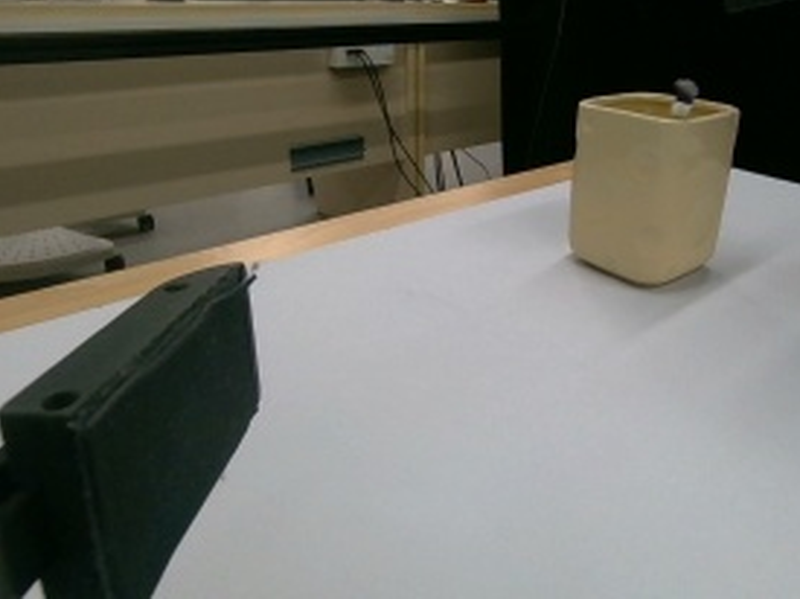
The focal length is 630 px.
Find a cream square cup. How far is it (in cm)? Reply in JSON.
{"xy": [653, 161], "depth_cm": 36.7}
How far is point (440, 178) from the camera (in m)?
1.952
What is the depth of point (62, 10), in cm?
112.5
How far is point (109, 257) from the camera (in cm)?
172.2
